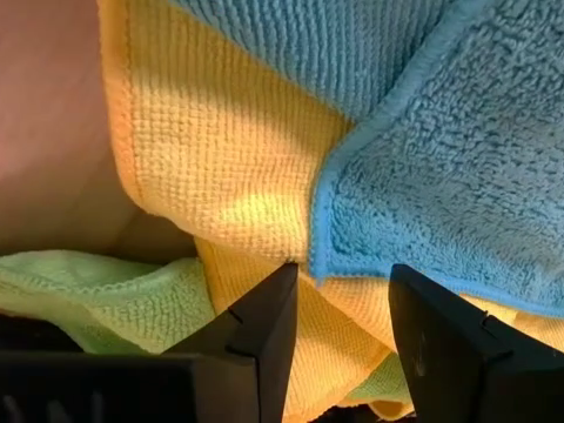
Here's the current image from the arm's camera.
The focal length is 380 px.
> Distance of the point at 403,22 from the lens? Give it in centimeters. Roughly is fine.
8 cm
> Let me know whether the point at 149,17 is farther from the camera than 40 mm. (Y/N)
Y
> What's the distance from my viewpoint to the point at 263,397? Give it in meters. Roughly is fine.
0.06 m
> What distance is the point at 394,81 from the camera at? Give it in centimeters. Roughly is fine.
9 cm
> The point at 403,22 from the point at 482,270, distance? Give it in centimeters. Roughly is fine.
10 cm
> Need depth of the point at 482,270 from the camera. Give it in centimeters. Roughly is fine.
14 cm
